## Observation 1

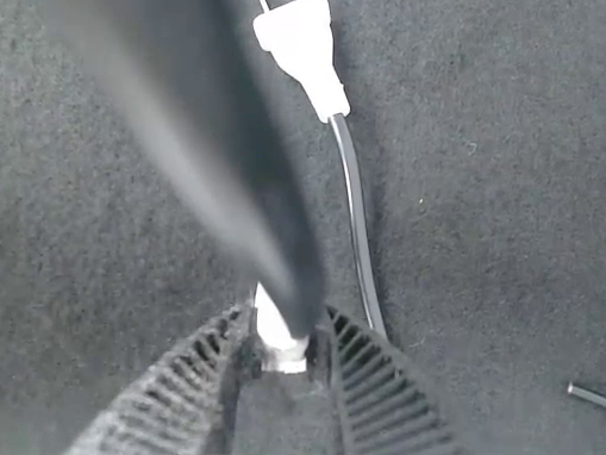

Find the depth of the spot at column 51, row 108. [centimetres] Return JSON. {"result_cm": 18.1}
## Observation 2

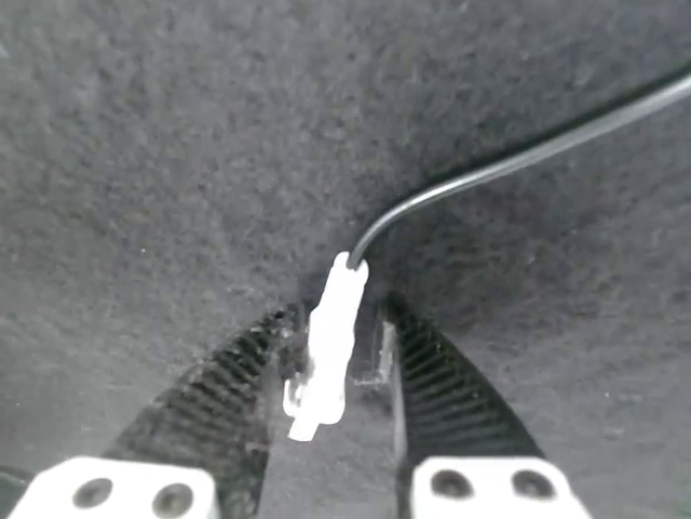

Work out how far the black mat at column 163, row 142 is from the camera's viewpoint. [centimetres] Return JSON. {"result_cm": 9.3}
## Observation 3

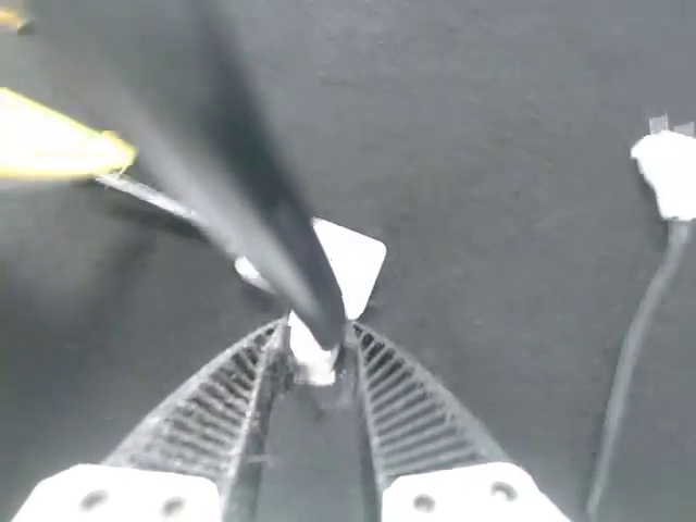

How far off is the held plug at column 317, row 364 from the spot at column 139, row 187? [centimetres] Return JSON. {"result_cm": 12.3}
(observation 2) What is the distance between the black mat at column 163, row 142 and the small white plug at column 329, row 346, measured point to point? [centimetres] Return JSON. {"result_cm": 5.8}
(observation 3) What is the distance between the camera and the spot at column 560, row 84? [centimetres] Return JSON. {"result_cm": 22.1}
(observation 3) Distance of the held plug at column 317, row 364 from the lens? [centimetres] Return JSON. {"result_cm": 11.9}
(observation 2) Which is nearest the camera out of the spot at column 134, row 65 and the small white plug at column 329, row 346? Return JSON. {"result": "spot at column 134, row 65"}
